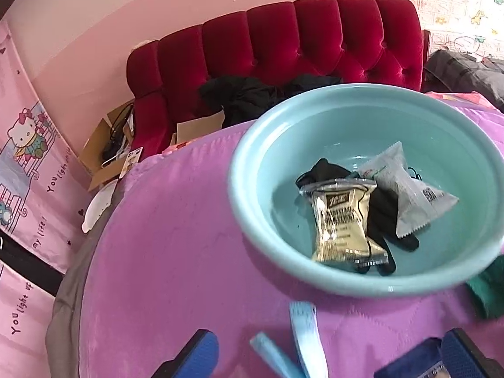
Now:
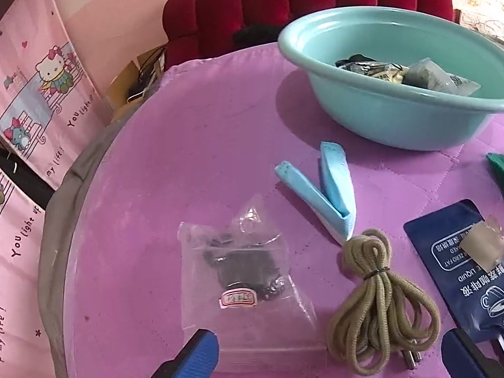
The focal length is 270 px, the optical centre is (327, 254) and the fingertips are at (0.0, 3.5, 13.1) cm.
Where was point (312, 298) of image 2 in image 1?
out of view
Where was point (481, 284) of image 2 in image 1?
out of view
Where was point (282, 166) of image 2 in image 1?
[256, 340]
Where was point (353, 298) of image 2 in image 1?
out of view
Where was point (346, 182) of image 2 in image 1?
[316, 357]
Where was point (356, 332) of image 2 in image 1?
out of view
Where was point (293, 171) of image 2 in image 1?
[266, 349]
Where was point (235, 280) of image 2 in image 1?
out of view
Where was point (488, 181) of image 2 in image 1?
[461, 305]
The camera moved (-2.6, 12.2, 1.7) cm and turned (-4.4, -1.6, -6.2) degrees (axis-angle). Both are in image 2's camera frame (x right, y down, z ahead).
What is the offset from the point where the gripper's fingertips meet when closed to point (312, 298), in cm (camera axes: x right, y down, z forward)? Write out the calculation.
Same point in image 1: out of view, so can't triangulate
Estimated depth ≈ 19.4 cm
Right of the camera = (x - centre x) * depth / focal length = (312 - 327) * 19.4 / 270 = -1.1 cm
Down from the camera = (y - centre y) * depth / focal length = (298 - 254) * 19.4 / 270 = 3.2 cm
From the fingertips = (right, down, depth) - fingertips = (-1.1, 3.2, 19.4) - (0.0, 3.5, 13.1) = (-1.1, -0.3, 6.3) cm
Between the fingers? no
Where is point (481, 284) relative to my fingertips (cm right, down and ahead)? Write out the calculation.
Same point in image 1: out of view, so can't triangulate
Estimated depth ≈ 18.8 cm
Right of the camera ≈ 12.2 cm
Down from the camera ≈ 2.4 cm
From the fingertips = (right, down, depth) - fingertips = (12.2, 2.4, 18.8) - (0.0, 3.5, 13.1) = (12.2, -1.1, 5.7) cm
Between the fingers? no
